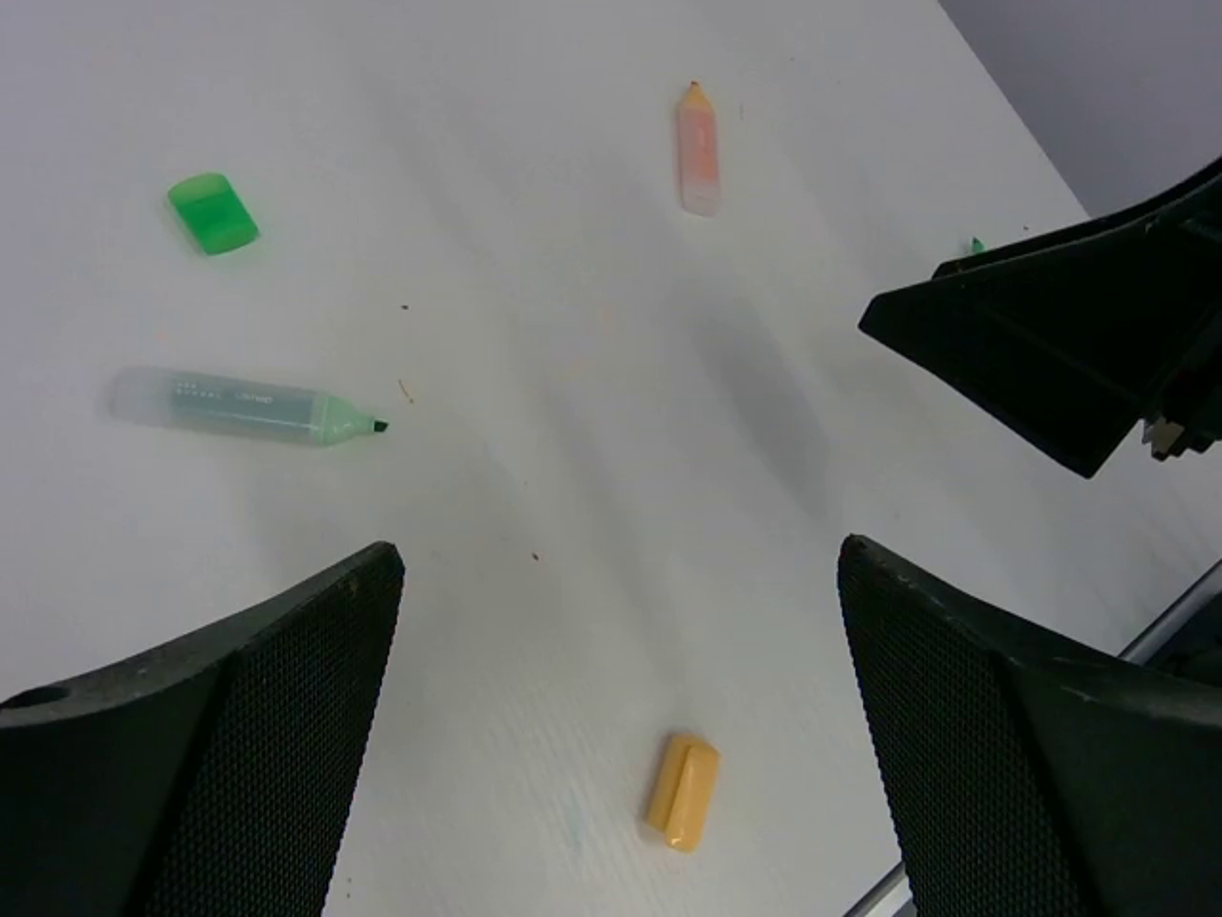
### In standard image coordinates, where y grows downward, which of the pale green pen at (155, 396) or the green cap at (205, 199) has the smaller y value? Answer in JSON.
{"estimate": "the green cap"}

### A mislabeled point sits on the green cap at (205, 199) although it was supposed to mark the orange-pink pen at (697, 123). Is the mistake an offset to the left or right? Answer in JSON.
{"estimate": "left"}

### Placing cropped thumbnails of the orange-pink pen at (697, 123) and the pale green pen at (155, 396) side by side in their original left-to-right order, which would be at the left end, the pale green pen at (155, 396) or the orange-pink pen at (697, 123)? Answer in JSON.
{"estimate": "the pale green pen"}

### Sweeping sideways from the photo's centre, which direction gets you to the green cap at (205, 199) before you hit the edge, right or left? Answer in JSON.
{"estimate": "left"}

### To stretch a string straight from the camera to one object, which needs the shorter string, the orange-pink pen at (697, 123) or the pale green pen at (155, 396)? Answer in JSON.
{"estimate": "the pale green pen"}

